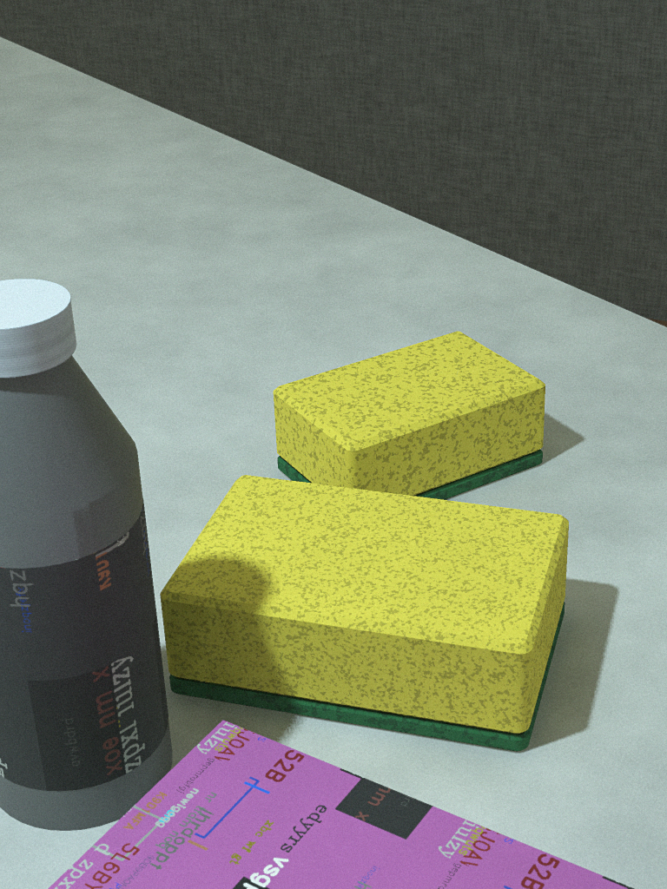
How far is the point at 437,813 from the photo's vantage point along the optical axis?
0.370 meters

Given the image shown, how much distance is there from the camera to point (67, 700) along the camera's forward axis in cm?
39.7

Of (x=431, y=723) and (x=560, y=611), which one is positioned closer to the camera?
(x=431, y=723)

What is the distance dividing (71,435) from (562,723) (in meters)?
0.180

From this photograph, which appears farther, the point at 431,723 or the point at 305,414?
the point at 305,414

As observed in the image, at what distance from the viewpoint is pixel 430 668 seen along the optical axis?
434 mm

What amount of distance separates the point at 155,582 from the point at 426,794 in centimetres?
14.2

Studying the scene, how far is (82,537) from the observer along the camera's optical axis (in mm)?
376

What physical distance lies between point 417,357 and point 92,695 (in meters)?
0.236

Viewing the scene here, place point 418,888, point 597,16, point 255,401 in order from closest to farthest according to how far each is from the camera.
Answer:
point 418,888, point 255,401, point 597,16

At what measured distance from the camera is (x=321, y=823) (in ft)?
1.210

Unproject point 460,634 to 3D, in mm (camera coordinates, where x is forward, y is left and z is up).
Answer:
(428, -37, -55)

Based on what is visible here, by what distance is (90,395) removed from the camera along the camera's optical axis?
37.9 cm

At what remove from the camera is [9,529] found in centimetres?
36.9

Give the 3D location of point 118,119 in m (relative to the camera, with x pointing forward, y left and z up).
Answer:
(0.993, 0.143, 0.217)

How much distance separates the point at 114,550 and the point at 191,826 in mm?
72

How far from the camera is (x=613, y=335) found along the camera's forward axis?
0.683 m
